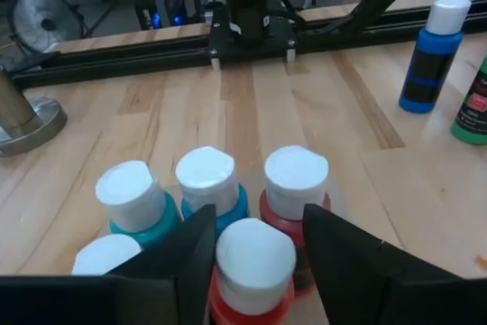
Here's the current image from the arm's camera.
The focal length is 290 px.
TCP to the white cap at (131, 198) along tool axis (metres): 0.011
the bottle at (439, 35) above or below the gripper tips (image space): above
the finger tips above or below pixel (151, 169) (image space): below
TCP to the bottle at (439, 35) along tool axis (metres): 0.176
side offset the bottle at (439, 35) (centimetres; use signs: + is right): 16.3
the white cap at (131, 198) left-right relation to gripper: left
